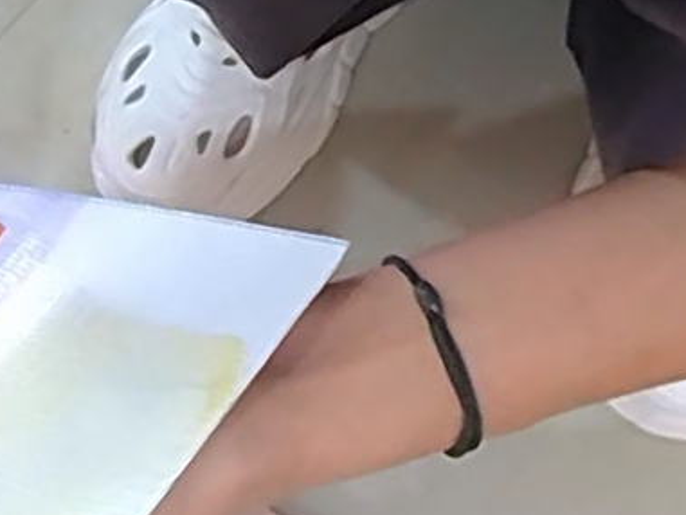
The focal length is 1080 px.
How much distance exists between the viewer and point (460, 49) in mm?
577

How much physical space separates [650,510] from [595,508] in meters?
0.02

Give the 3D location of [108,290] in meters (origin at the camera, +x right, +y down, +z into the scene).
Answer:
(-0.068, 0.009, 0.314)

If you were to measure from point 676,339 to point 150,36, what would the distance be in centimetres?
33.0

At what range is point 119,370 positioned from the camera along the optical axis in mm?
285

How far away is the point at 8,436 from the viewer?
285 mm

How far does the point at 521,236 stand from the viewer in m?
0.30

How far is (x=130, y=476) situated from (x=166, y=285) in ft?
0.21

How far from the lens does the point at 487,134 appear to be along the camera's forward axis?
1.833 feet

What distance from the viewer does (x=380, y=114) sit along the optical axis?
1.842 ft

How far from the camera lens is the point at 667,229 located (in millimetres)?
285

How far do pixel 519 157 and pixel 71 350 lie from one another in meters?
0.31

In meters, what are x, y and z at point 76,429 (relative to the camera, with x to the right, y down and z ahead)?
(-0.067, 0.042, 0.275)

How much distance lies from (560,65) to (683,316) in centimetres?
31.2

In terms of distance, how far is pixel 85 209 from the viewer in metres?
0.35

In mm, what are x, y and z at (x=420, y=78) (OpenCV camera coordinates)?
(40, -96, 570)

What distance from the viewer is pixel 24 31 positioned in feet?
1.95
